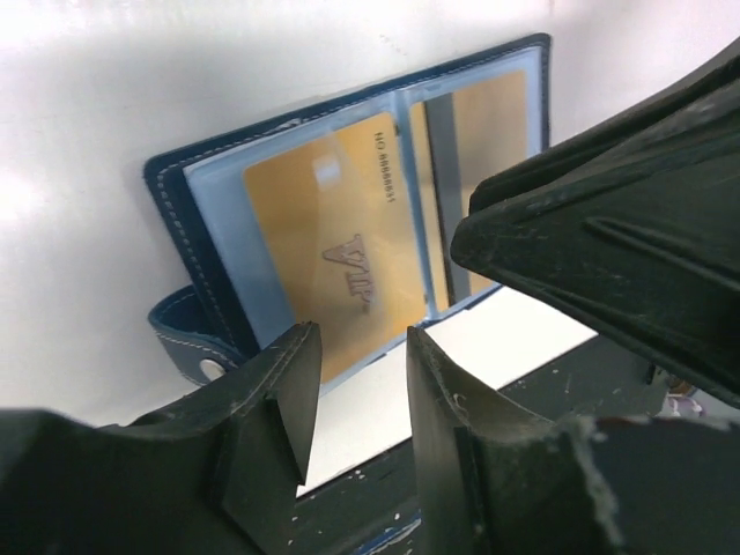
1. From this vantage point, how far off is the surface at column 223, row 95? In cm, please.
12.5
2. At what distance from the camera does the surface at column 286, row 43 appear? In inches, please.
5.0
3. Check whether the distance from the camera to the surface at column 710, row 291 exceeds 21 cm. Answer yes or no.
No
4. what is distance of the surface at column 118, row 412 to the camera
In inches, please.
5.6
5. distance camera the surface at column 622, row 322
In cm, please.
11.5
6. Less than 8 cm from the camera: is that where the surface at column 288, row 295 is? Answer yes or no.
No
